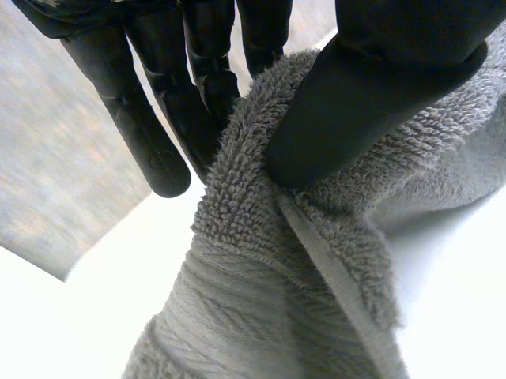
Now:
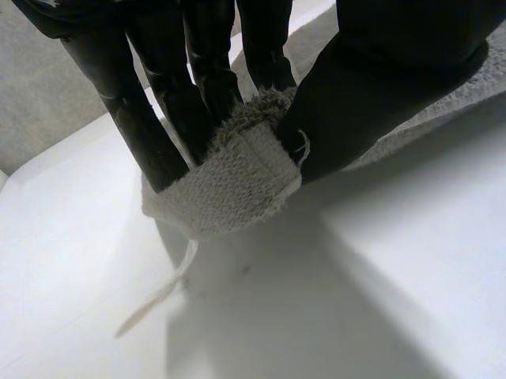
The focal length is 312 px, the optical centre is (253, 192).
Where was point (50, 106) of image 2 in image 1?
[90, 211]
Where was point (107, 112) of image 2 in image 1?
[140, 205]
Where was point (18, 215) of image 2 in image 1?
[96, 331]
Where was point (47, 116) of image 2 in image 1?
[89, 221]
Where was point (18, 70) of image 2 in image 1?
[61, 189]
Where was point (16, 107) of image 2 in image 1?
[63, 220]
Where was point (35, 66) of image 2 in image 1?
[75, 182]
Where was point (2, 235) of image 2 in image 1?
[89, 356]
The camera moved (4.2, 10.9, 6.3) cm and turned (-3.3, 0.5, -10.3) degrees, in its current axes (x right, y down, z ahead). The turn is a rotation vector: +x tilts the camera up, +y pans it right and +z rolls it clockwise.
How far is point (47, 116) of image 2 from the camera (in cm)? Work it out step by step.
In image 1: (89, 221)
Lens distortion: small
Without the rotation = (89, 221) rotated by (3.3, -0.5, 10.3) degrees = (85, 173)
Disparity in y = 173 - 116 = 57 px
Pixels from centre = 173 - 192 = -19 px
Depth = (focal length · move down - pixels from centre · move ahead) / disparity = (312 · 10.9 - (-19) · 6.3) / 57 = (3400.8 - (-119.7)) / 57 = 3520.5 / 57 = 61.8 cm
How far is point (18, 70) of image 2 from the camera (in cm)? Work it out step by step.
In image 1: (61, 189)
Lens distortion: small
Without the rotation = (61, 189) rotated by (3.3, -0.5, 10.3) degrees = (61, 136)
Disparity in y = 136 - 70 = 66 px
Pixels from centre = 136 - 192 = -56 px
Depth = (focal length · move down - pixels from centre · move ahead) / disparity = (312 · 10.9 - (-56) · 6.3) / 66 = (3400.8 - (-352.8)) / 66 = 3753.6 / 66 = 56.9 cm
